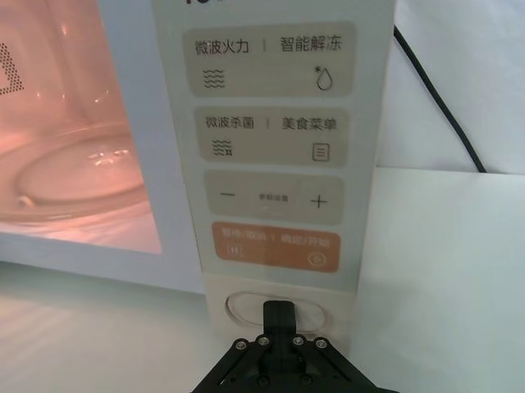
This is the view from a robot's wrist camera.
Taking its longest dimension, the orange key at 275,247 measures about 5.9 cm.
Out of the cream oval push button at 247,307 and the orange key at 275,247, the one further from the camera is the cream oval push button.
